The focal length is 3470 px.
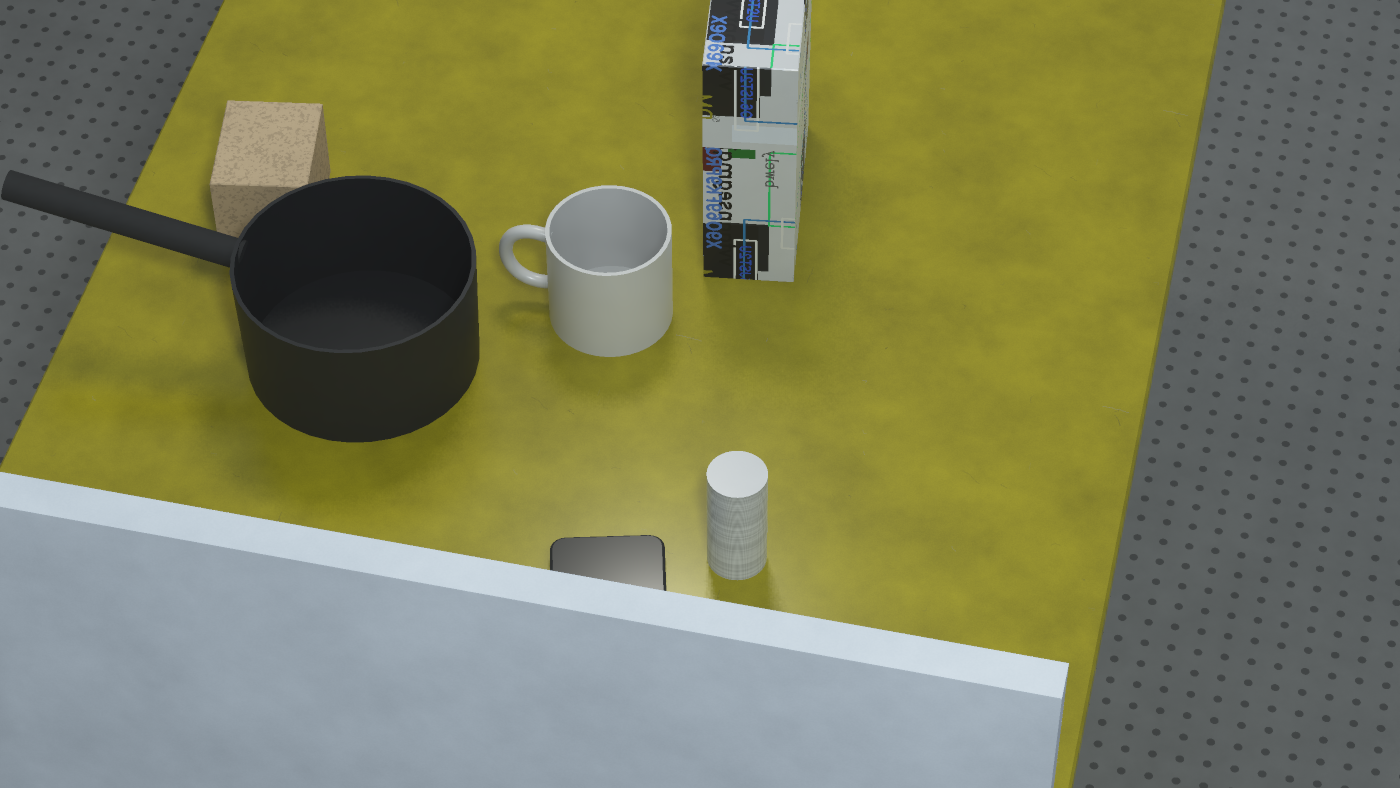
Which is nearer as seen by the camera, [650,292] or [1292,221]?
[650,292]

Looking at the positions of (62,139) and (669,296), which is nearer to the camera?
(669,296)

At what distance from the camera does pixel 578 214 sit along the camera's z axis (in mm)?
2465

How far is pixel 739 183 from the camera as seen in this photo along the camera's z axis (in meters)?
2.436

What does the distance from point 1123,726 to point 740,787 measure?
1.470 m

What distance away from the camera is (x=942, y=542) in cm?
234.5

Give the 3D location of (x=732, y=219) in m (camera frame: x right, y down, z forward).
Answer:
(0.023, -0.124, 2.464)

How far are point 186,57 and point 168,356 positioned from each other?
1230 mm

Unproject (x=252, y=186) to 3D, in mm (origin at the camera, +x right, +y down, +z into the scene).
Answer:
(-320, -148, 2477)

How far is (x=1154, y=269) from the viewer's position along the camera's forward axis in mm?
2514

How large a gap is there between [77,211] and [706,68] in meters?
0.449

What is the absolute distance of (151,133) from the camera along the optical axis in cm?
356.0

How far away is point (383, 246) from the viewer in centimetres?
249.3

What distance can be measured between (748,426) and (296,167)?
0.380 m

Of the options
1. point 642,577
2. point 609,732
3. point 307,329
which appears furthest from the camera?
point 307,329

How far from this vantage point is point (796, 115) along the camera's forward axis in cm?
238.2

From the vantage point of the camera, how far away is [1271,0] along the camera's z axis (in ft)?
12.100
